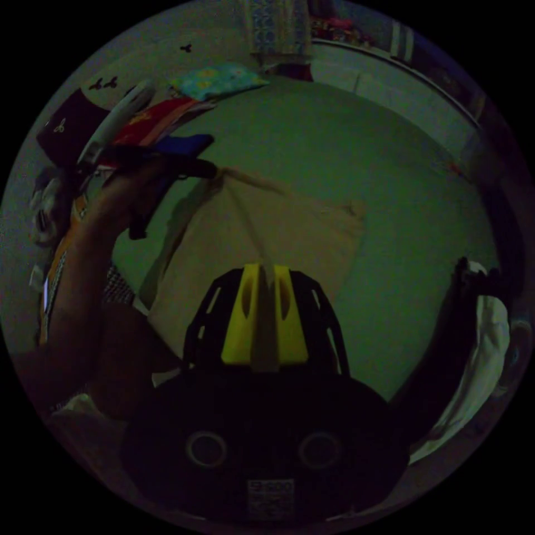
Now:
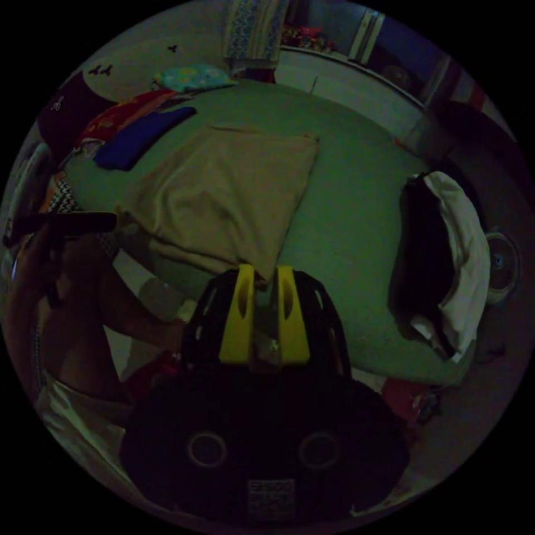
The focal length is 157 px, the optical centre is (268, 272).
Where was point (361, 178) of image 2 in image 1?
[406, 276]
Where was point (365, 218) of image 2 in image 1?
[387, 345]
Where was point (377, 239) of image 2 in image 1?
[390, 369]
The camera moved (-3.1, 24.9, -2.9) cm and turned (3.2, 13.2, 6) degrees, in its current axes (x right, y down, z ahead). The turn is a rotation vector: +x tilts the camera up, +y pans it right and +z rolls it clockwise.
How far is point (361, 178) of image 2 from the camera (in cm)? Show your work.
In image 1: (406, 276)
Lens distortion: too large to triangulate
Depth by eye: about 33.4 cm
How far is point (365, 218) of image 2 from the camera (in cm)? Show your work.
In image 1: (387, 345)
Lens distortion: too large to triangulate
Depth by eye: about 29.6 cm
